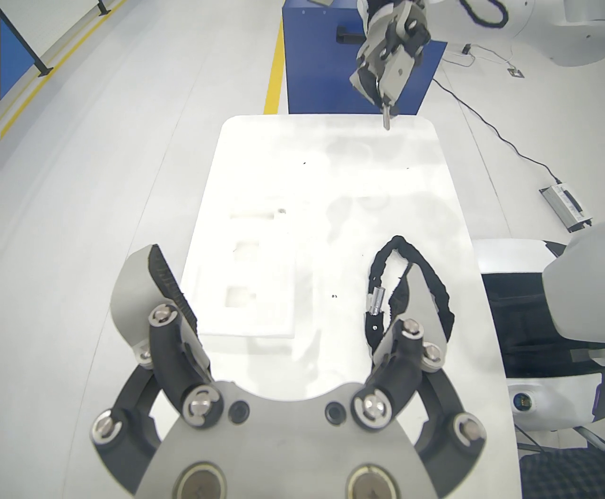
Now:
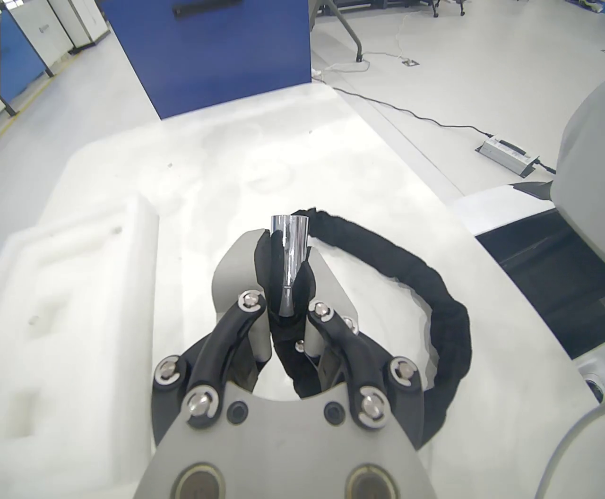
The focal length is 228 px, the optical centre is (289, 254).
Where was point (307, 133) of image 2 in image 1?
[405, 168]
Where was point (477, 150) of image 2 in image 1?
[541, 191]
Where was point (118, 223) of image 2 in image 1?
[282, 206]
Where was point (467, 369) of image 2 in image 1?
[448, 339]
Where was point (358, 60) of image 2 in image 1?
[464, 52]
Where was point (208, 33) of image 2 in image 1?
[355, 57]
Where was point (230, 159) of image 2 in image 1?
[347, 173]
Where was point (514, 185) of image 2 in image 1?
[547, 242]
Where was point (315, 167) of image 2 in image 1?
[404, 200]
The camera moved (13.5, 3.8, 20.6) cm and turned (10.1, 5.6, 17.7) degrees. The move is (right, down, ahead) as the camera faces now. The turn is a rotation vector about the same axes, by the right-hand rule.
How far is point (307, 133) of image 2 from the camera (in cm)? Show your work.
Match in image 1: (405, 168)
Lens distortion: small
Corrected for the turn = (405, 168) rotated by (-10.1, -5.6, -17.7) degrees = (350, 189)
Shift in y = 189 − 133 = 56 px
Pixels from centre = 189 − 254 = -65 px
Depth = (focal length × move down − pixels from centre × move ahead) / shift = (228 × 3.8 − (-65) × 20.6) / 56 = (866.4 − (-1339)) / 56 = 2205.4 / 56 = 39.4 cm
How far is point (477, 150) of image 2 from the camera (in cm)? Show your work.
Match in image 1: (541, 191)
Lens distortion: too large to triangulate
Estimated depth ≈ 121.9 cm
